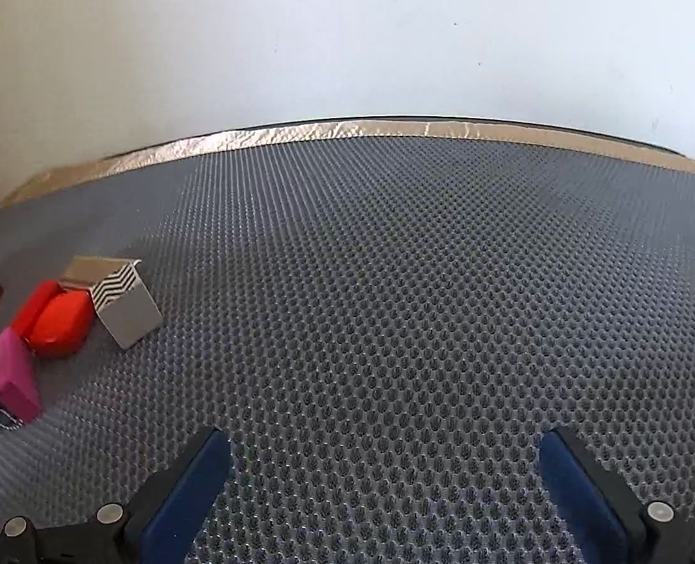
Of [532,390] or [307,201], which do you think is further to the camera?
[307,201]

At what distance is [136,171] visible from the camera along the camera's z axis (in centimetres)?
40.6

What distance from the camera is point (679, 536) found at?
0.042 m

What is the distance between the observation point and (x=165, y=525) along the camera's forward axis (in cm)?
6.6

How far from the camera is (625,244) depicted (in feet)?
0.759

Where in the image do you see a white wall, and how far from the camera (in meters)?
[386, 17], 0.364 meters

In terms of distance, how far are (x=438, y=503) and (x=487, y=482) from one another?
2.3cm

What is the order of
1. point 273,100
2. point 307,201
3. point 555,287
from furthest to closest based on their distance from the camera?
1. point 273,100
2. point 307,201
3. point 555,287

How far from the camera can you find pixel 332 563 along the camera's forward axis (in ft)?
0.402

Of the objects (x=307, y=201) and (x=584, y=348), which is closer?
(x=584, y=348)

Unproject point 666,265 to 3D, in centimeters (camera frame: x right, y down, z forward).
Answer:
(23.0, -1.8, 21.3)

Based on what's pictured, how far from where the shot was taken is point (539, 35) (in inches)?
13.29

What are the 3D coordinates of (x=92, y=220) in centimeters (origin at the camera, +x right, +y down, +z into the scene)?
(-26.1, -6.7, 33.2)

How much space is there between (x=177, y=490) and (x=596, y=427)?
0.566 feet

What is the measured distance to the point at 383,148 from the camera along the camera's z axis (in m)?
0.346

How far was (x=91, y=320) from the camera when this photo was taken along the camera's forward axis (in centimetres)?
22.8

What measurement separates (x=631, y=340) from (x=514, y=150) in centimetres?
22.5

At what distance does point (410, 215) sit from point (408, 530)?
0.200m
